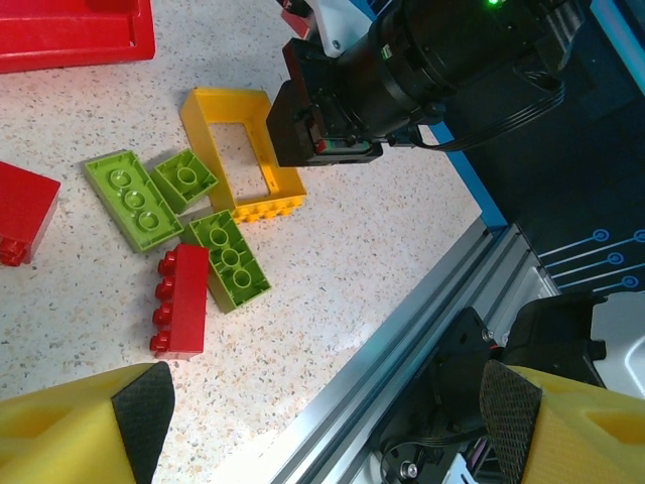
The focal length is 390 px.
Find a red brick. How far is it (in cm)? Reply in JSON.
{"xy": [182, 300], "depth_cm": 22.4}
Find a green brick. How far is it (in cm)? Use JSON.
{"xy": [230, 260], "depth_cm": 27.0}
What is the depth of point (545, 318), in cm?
27.5
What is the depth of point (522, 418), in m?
0.078
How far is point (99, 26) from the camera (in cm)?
24.4
